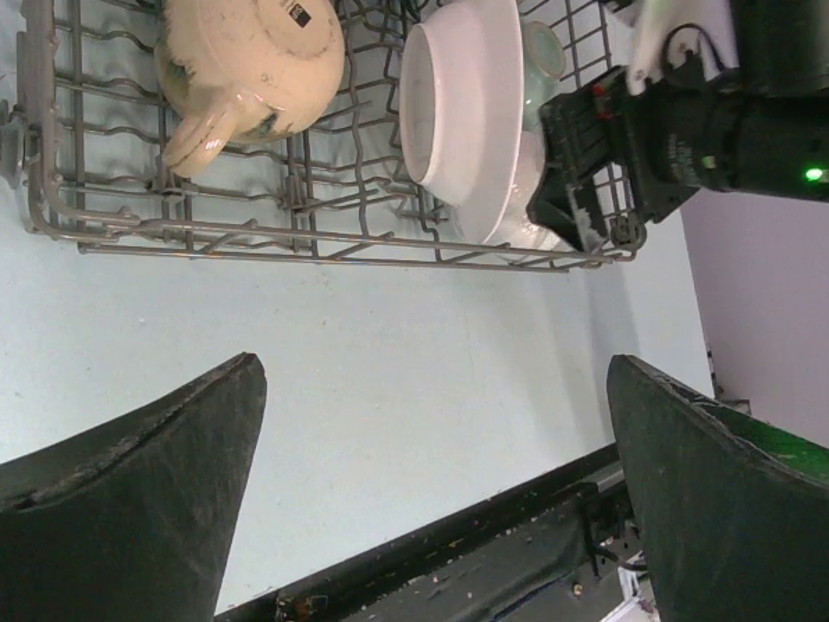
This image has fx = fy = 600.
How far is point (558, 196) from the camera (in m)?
0.381
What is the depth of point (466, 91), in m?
0.336
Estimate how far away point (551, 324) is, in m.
0.578
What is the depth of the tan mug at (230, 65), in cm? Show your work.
Actual size ≈ 10.3 cm
Edge pixels: (157, 71), (343, 57)
Size in pixels = √((343 - 157)² + (71 - 57)²) = 187 px
Depth = focal length × actual size / size in pixels = 600 × 10.3 / 187 = 33.0 cm
